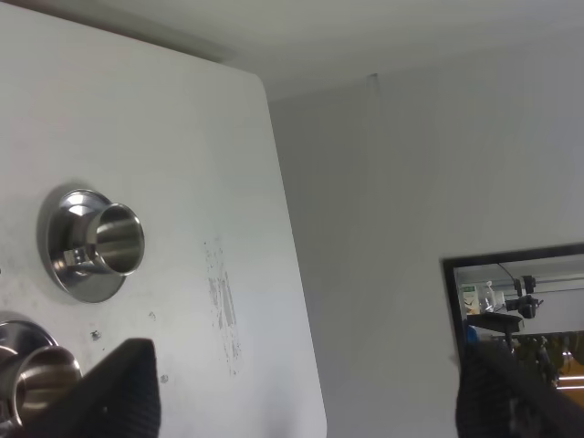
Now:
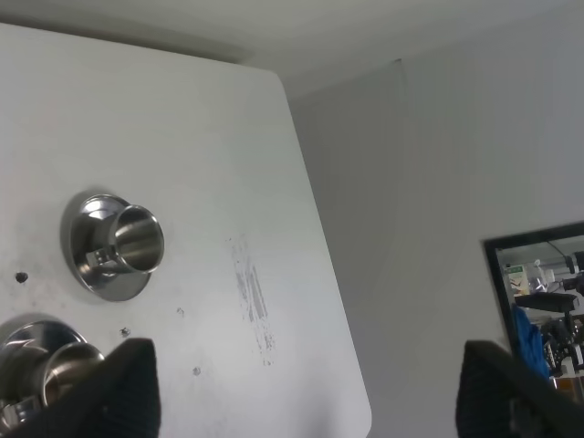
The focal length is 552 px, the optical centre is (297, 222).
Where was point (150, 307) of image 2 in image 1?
[122, 309]
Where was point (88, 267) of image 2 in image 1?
[62, 265]
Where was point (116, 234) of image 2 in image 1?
[96, 233]
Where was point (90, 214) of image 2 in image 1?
[70, 209]
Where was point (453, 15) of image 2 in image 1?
[433, 37]
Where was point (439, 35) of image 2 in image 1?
[416, 54]
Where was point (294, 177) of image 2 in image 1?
[269, 183]
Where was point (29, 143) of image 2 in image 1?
[11, 130]
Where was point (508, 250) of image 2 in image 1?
[463, 269]
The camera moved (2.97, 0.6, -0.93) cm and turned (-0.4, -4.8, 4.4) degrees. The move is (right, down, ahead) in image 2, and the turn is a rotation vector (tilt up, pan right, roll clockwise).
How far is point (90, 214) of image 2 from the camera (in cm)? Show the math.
Same point in image 1: (70, 209)
Lens distortion: small
Corrected for the turn = (70, 209) rotated by (0.4, 4.8, -4.4) degrees = (122, 221)
Shift in x = 122 - 90 = 32 px
Pixels from centre = 122 - 297 = -175 px
Depth = (focal length * move right - pixels from centre * move ahead) / shift = (552 * 2.97 - (-175) * (-0.93)) / 32 = (1639.44 - 162.75) / 32 = 1476.69 / 32 = 46.1 cm
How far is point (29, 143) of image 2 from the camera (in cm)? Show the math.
Same point in image 1: (11, 130)
Lens distortion: small
Corrected for the turn = (11, 130) rotated by (0.4, 4.8, -4.4) degrees = (61, 149)
Shift in x = 61 - 29 = 32 px
Pixels from centre = 61 - 297 = -236 px
Depth = (focal length * move right - pixels from centre * move ahead) / shift = (552 * 2.97 - (-236) * (-0.93)) / 32 = (1639.44 - 219.48) / 32 = 1419.96 / 32 = 44.4 cm
